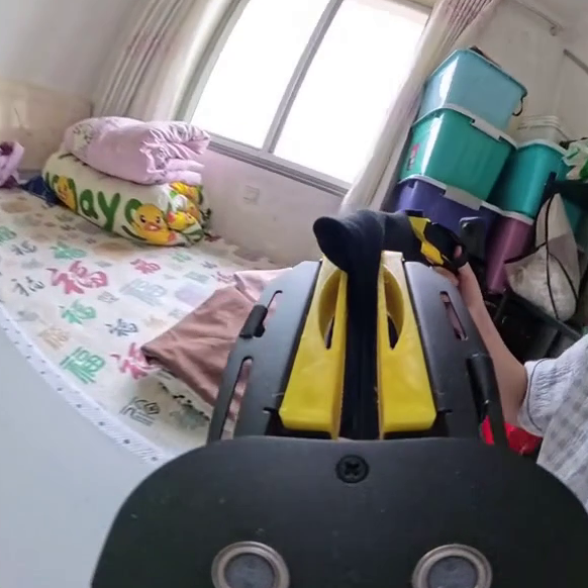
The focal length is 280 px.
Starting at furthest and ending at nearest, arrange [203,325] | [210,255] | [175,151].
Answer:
[210,255] → [175,151] → [203,325]

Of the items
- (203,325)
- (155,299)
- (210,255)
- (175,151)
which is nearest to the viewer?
(203,325)

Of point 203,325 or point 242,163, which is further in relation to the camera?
point 242,163

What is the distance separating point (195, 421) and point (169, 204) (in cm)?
121.8

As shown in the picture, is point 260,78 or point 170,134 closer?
point 170,134

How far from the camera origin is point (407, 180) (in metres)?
1.25

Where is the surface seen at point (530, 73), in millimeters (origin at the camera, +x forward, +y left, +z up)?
(1152, -1692, 1614)

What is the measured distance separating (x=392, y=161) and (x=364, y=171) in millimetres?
188

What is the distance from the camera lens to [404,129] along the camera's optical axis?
1439mm

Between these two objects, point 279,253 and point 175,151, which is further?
point 279,253

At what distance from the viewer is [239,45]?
6.064 ft

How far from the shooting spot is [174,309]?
1.11 meters

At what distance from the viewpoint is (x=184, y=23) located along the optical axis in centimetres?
152.6

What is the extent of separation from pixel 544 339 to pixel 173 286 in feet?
6.17

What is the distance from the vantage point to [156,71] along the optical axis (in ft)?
5.57

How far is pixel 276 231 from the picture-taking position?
2.05 m

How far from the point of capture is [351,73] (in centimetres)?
172.1

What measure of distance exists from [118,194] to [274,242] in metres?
1.10

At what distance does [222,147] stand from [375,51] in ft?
4.66

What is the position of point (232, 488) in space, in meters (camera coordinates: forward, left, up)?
(0.052, 0.014, -0.040)

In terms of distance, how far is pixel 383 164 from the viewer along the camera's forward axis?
1544 millimetres

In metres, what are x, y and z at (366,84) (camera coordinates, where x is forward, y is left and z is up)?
(1.721, -0.485, 1.586)

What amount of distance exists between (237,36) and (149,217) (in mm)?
1835
